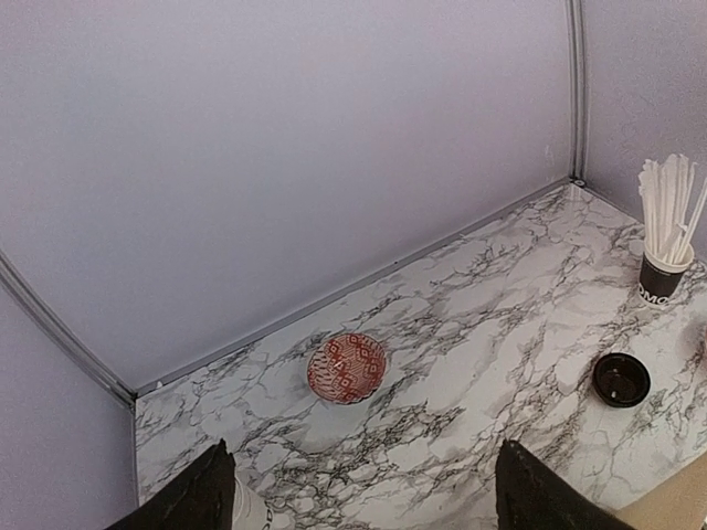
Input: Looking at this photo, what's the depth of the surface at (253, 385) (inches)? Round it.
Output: 24 inches from the camera.
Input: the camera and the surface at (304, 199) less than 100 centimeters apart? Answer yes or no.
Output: yes
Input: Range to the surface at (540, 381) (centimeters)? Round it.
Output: Roughly 48 centimeters from the viewpoint.
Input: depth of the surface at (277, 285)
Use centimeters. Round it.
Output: Depth: 69 centimeters.
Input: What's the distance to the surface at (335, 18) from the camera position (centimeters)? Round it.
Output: I'd estimate 47 centimeters.
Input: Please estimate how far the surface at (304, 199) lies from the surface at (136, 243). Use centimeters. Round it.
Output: Close to 29 centimeters.
